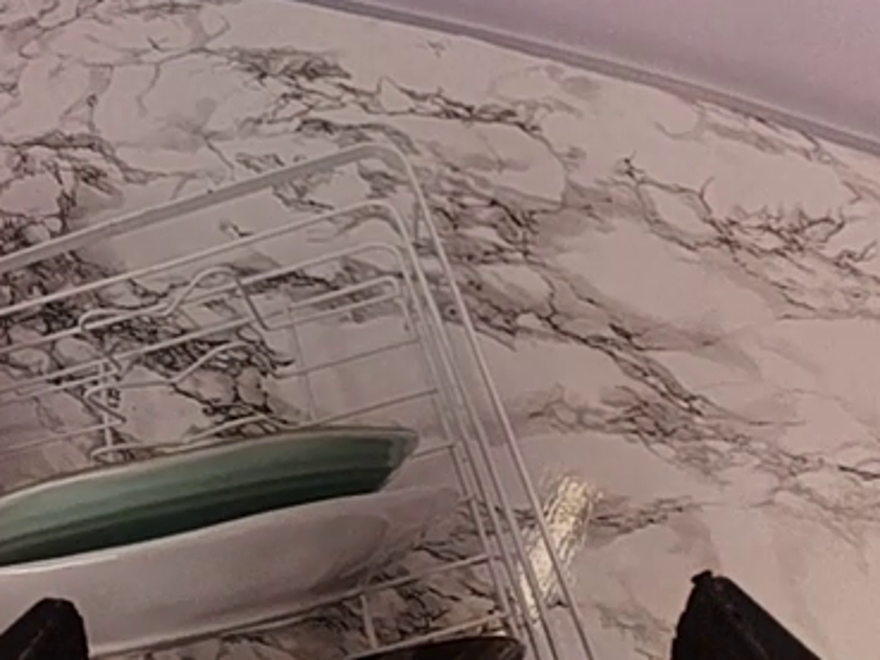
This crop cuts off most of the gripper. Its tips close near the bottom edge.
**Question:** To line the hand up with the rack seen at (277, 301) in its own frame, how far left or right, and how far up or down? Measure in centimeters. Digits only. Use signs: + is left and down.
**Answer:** +5.1, +15.9

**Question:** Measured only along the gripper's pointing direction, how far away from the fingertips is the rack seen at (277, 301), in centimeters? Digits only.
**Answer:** 35.2

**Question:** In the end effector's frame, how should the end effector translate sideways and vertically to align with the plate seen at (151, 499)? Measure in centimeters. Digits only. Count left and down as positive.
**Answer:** +6.0, +7.2

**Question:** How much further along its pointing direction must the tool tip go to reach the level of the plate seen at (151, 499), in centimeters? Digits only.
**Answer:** 9.9

